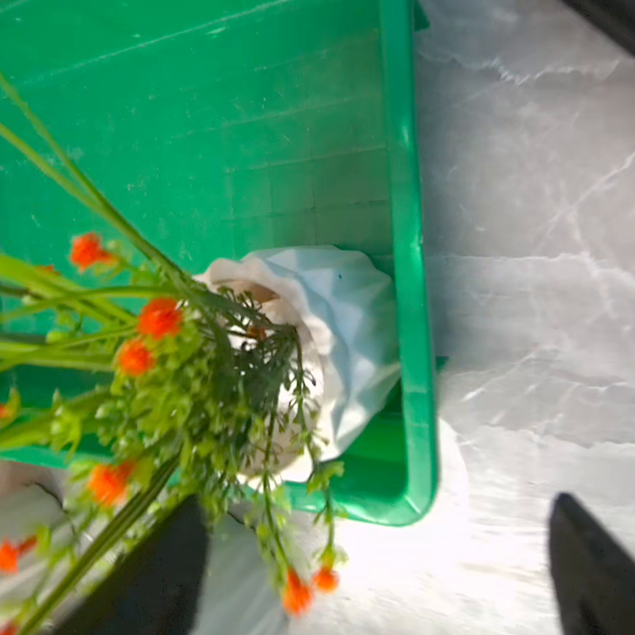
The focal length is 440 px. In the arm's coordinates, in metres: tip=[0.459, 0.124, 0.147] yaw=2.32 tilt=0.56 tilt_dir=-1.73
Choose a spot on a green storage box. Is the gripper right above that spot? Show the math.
Green storage box: at (207, 54)
Where the gripper would land: (476, 370)
Offset right in the picture: about -0.160 m
Offset up in the picture: about 0.164 m
Picture right, in the arm's axes = (cos(yaw), sin(yaw)) = (cos(2.32), sin(2.32)) = (-0.681, 0.732)
Picture up, in the arm's axes = (-sin(yaw), cos(yaw)) = (-0.732, -0.681)
Move = offset right * picture right + offset up * picture up = -0.160 * (-0.681, 0.732) + 0.164 * (-0.732, -0.681) = (-0.011, -0.229) m
Goal = tip + move = (0.459, 0.124) + (-0.011, -0.229) = (0.448, -0.105) m
Distance to move = sqrt((-0.011)^2 + (-0.229)^2) = 0.229 m
Lined up (within 0.02 m)? 0.229 >= 0.02, so no
